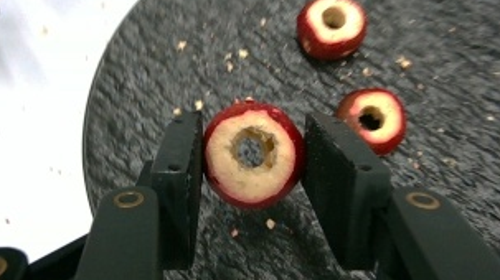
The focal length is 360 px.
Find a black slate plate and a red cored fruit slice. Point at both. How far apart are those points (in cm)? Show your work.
Black slate plate: at (482, 89), depth ≈ 15.4 cm
Red cored fruit slice: at (332, 22), depth ≈ 16.5 cm
Difference across the image ≈ 7.0 cm
Depth difference = 16.5 - 15.4 = 1.1 cm
Distance = √(difference across the image² + depth difference²) = √(7.0² + 1.1²) = 7.1 cm
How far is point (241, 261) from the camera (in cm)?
15.2
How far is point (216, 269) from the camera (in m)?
0.151
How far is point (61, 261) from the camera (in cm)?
6.4
